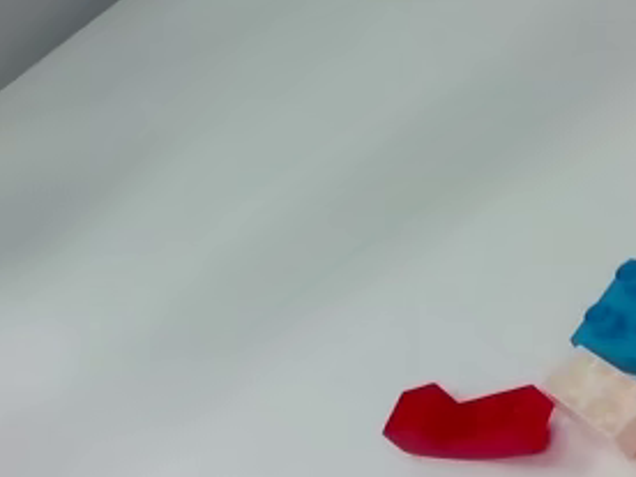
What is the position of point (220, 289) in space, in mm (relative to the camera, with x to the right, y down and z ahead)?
(-37, 19, 522)

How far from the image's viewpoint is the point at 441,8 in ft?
1.902

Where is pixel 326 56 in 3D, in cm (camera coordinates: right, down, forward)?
(0.4, -7.9, 60.6)

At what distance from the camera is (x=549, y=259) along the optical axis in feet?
1.417

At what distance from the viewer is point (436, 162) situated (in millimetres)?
503

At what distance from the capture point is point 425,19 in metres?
0.581

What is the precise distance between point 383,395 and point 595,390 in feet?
0.256

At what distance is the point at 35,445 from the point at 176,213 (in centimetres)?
11.9

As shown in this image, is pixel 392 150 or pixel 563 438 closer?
pixel 563 438

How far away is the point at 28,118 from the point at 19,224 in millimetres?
105

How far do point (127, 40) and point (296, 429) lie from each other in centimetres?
35.9

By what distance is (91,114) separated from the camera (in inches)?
27.64

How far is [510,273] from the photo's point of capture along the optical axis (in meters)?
0.438

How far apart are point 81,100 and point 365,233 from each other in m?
0.273

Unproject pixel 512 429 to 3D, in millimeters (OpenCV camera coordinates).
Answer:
(52, 51, 381)

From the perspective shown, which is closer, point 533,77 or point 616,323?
point 616,323

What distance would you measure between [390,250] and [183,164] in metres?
0.157

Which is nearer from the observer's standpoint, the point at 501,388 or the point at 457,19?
the point at 501,388

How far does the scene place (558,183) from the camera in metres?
0.456

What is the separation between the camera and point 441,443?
1.290 ft

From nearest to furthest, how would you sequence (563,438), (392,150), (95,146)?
(563,438) → (392,150) → (95,146)

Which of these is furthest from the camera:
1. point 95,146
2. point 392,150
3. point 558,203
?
point 95,146

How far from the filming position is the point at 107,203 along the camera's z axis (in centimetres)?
62.1
